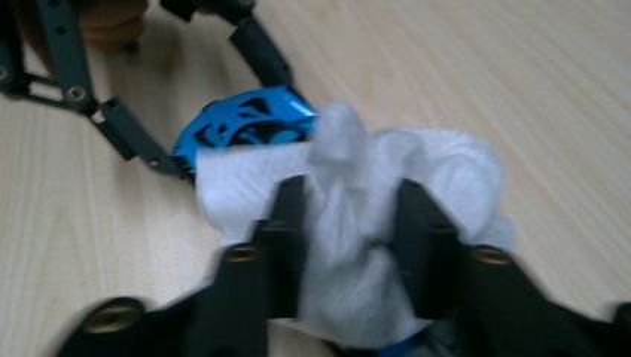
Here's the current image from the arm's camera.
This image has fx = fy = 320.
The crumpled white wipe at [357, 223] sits 0.090 m from the camera.
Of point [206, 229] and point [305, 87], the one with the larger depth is point [305, 87].
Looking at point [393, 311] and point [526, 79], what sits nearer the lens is point [393, 311].
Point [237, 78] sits 0.197 m from the camera.
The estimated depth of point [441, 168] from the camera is 0.110 m.
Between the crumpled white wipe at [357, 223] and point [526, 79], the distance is 0.172 m.
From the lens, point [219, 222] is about 0.106 m away.
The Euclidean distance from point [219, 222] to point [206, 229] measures 0.046 m.
